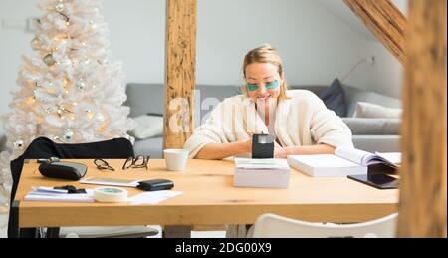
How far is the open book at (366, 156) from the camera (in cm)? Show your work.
Endpoints: (334, 152), (398, 165)
Real size ≈ 23.6 cm
Size in pixels = √((398 − 334)² + (165 − 152)²) = 65 px
Focal length ≈ 750 px
Depth = focal length × real size / size in pixels = 750 × 23.6 / 65 = 272.3 cm
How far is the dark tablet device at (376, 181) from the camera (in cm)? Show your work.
Endpoints: (348, 178), (397, 178)
Real size ≈ 16.7 cm
Size in pixels = 397 − 348 = 49 px
Depth = focal length × real size / size in pixels = 750 × 16.7 / 49 = 255.6 cm
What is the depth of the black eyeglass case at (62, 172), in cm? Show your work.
Endpoints: (38, 168), (86, 173)
Real size ≈ 15.6 cm
Size in pixels = √((86 − 38)² + (173 − 168)²) = 48 px
Depth = focal length × real size / size in pixels = 750 × 15.6 / 48 = 243.8 cm
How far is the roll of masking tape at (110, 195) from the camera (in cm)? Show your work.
Endpoints: (92, 194), (128, 194)
Real size ≈ 9.9 cm
Size in pixels = 128 − 92 = 36 px
Depth = focal length × real size / size in pixels = 750 × 9.9 / 36 = 206.2 cm
